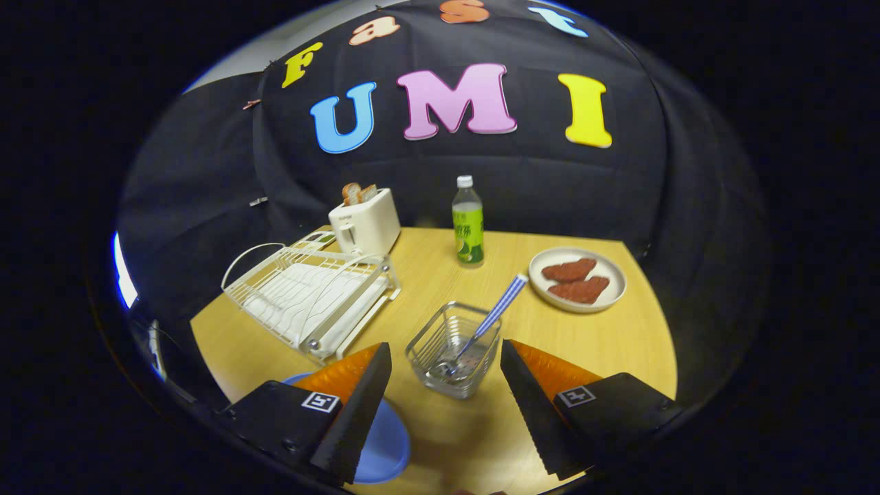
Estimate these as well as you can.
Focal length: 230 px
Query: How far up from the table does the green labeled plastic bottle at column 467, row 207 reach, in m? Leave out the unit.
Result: 0.209
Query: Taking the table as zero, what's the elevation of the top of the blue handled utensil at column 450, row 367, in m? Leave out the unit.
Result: 0.145
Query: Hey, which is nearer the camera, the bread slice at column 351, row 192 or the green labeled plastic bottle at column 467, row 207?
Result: green labeled plastic bottle
